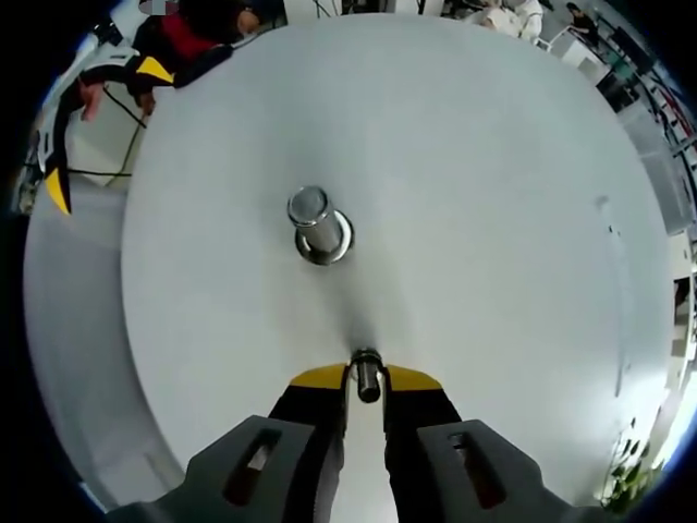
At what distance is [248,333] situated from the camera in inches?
5.69

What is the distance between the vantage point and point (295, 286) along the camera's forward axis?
149 millimetres

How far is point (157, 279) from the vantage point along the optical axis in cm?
15.2

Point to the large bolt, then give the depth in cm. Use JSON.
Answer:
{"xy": [317, 231], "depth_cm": 9.7}

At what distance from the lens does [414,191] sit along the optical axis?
15.8cm

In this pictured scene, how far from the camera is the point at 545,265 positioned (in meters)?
0.15

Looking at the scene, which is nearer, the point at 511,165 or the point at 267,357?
the point at 267,357

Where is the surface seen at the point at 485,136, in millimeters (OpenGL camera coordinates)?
(121, 122, -168)

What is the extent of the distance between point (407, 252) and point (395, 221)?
0.02 metres

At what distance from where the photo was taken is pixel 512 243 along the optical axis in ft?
0.50

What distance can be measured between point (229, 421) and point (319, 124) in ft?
0.84

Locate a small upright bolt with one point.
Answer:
(369, 376)

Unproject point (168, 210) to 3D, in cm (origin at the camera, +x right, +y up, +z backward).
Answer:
(-17.9, 5.3, -16.1)

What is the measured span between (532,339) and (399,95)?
24.7cm

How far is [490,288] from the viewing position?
0.15m

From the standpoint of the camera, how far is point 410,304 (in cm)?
14.6

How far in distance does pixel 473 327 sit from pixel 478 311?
0.01 meters

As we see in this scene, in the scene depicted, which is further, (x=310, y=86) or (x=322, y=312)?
(x=310, y=86)
